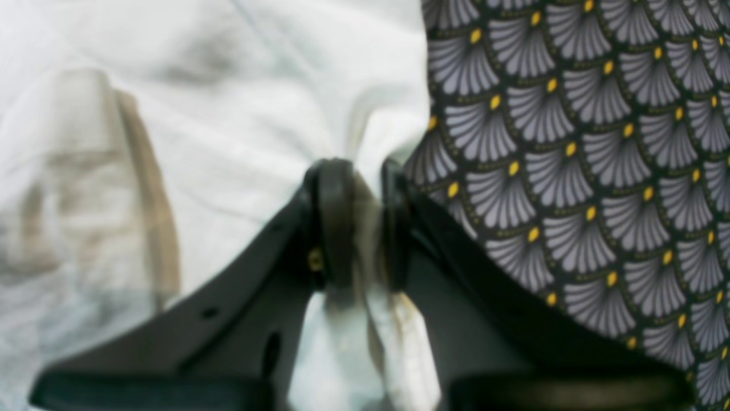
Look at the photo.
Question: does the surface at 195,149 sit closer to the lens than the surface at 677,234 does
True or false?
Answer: true

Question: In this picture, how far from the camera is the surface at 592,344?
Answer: 5.1 cm

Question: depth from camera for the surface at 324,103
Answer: 10.9 cm

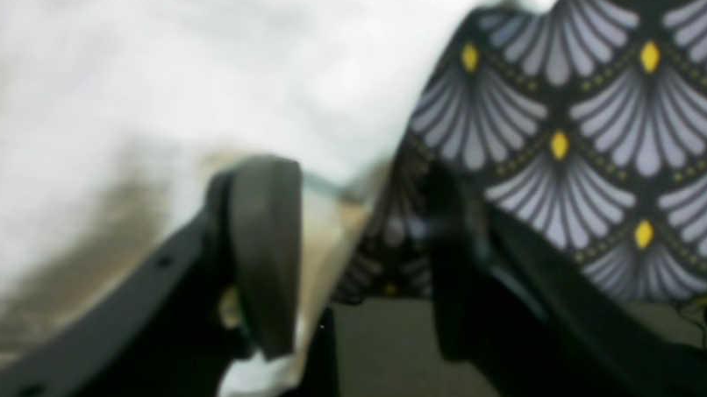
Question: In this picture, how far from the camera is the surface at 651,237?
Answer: 11.0 cm

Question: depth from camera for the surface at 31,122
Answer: 12.8 cm

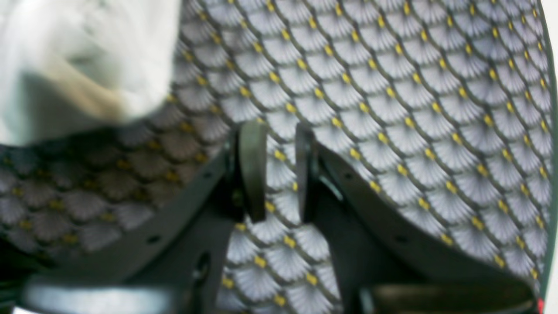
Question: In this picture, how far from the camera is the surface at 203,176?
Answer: 8.5 cm

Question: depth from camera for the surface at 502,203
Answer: 18.4 cm

